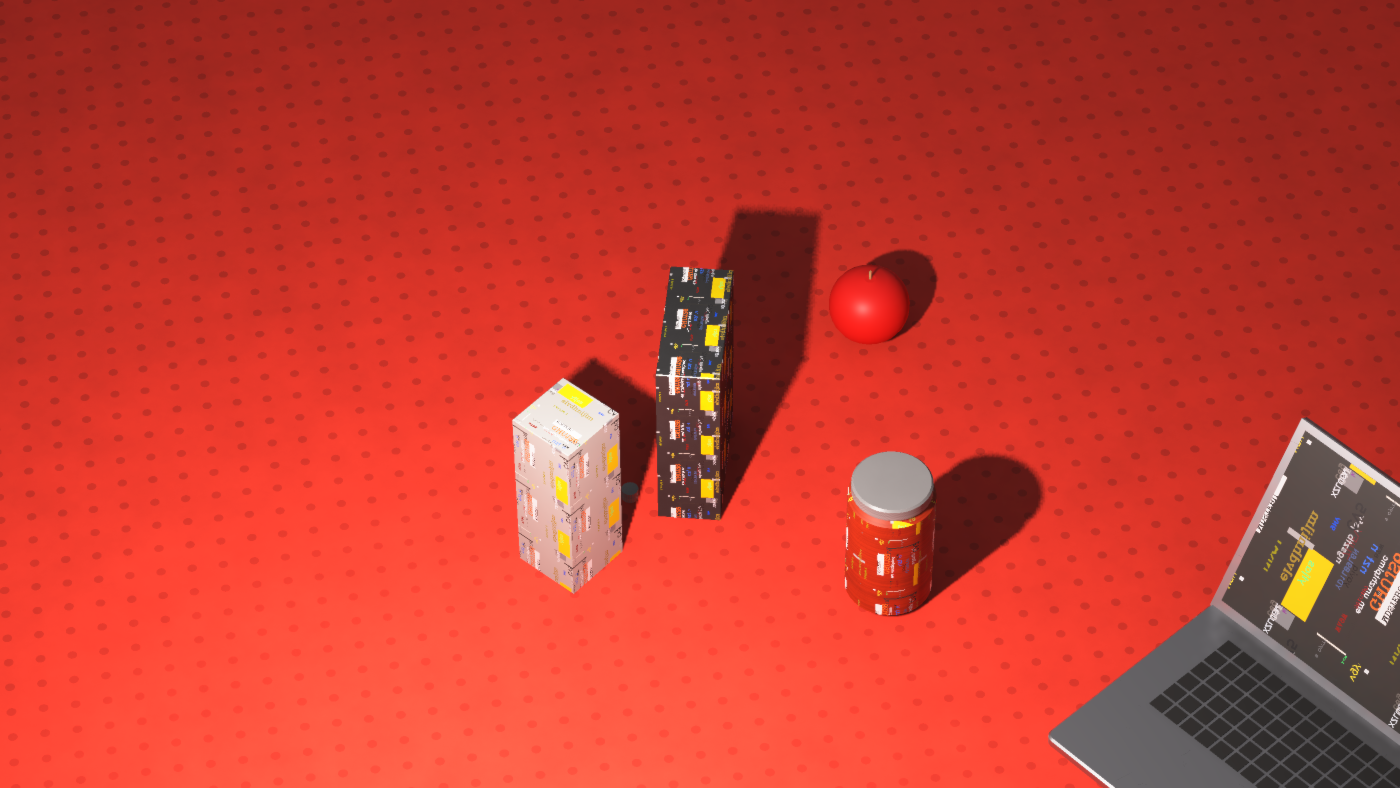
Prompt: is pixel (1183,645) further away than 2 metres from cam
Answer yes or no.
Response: yes

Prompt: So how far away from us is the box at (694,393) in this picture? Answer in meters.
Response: 4.02 metres from the camera.

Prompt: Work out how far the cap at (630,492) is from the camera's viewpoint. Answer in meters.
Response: About 4.16 metres.

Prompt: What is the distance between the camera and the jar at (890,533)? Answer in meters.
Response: Somewhere near 3.97 metres.

